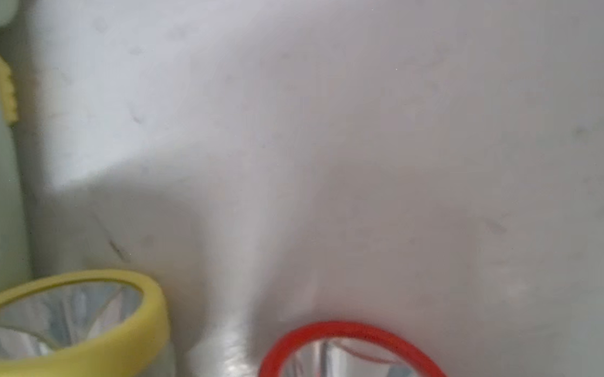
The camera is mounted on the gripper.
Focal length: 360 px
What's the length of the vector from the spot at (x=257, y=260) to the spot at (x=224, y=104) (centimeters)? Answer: 3.9 centimeters
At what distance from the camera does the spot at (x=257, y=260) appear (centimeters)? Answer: 10.1 centimeters
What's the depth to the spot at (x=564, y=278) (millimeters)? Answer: 83 millimeters
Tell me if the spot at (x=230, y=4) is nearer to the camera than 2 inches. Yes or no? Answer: no
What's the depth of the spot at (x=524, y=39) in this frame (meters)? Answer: 0.078 meters
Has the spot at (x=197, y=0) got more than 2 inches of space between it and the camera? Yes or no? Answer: yes
